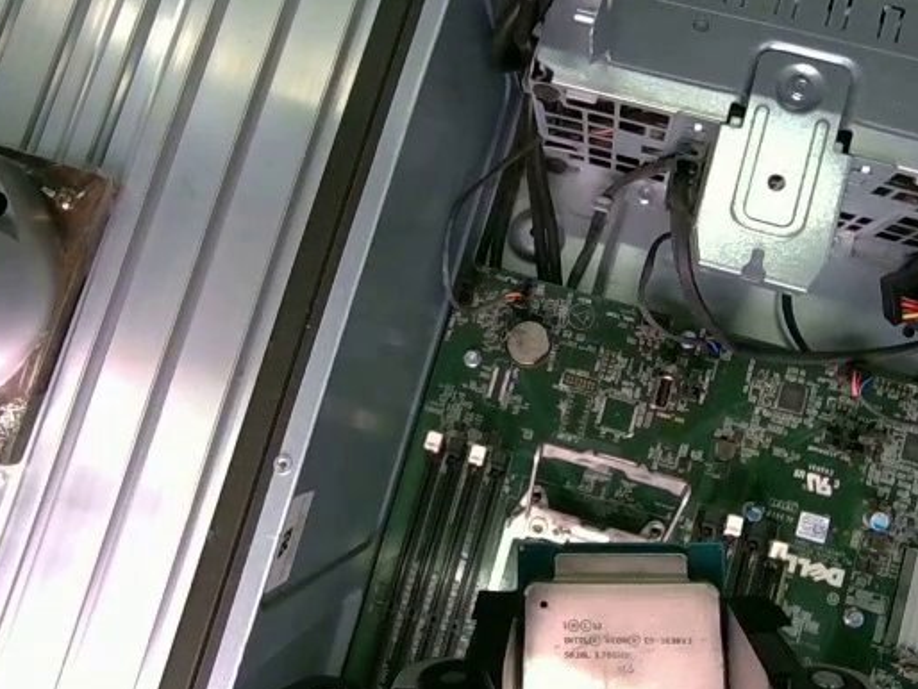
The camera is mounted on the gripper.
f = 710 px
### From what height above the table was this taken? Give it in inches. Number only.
14.4

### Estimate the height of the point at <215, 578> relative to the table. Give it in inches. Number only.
7.2

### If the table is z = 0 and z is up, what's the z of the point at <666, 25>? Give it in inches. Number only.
4.5

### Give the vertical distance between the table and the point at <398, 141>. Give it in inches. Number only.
7.1

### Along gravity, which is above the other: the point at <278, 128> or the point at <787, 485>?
point at <787, 485>

